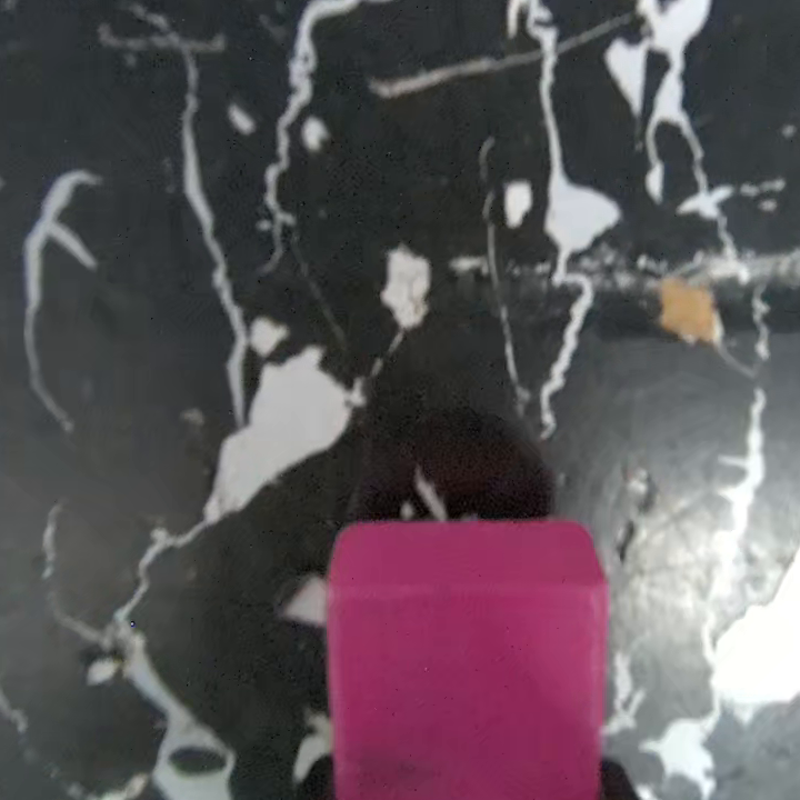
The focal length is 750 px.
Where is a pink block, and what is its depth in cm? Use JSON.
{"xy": [463, 607], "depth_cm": 7.3}
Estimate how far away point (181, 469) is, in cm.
8.9
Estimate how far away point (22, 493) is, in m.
0.09
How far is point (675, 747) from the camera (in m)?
0.10
